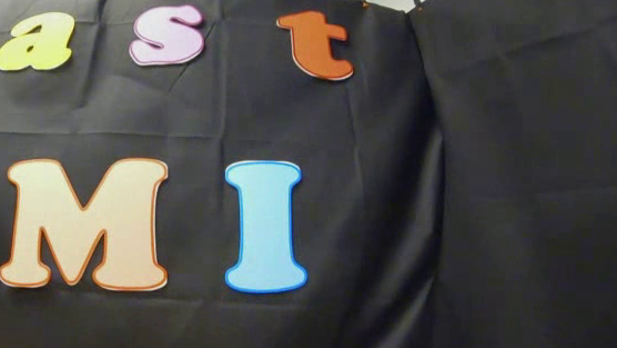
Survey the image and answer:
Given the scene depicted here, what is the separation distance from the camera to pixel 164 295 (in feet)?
2.045

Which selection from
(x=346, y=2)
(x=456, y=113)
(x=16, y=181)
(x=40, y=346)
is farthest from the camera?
(x=346, y=2)

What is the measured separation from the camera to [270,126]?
827 mm

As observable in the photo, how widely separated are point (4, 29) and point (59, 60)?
28.9cm

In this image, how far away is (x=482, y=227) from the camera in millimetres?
770

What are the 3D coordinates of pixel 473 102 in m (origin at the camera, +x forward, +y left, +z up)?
(0.855, -0.448, 0.224)

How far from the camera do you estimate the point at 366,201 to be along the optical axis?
82.5cm

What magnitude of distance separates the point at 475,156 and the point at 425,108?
0.228 metres

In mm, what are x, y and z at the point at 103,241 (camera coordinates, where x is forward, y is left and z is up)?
(618, 408, -148)

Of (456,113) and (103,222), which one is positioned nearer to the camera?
(103,222)

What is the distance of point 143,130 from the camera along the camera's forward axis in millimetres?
734

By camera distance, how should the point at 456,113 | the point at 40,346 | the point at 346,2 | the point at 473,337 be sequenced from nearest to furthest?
the point at 40,346 → the point at 473,337 → the point at 456,113 → the point at 346,2

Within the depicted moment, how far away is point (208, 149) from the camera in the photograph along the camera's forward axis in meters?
0.765

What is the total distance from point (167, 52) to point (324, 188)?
0.546m

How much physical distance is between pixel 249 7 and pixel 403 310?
100.8 centimetres

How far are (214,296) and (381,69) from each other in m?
0.810

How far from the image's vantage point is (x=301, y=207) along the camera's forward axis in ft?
2.548

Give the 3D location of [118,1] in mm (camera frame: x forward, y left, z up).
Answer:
(839, 486, 613)

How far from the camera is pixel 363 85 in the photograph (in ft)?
3.122

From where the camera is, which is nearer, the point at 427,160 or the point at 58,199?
the point at 58,199

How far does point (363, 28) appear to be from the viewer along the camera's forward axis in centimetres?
104.7

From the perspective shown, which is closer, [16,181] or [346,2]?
[16,181]

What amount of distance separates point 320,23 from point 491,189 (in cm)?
68.0
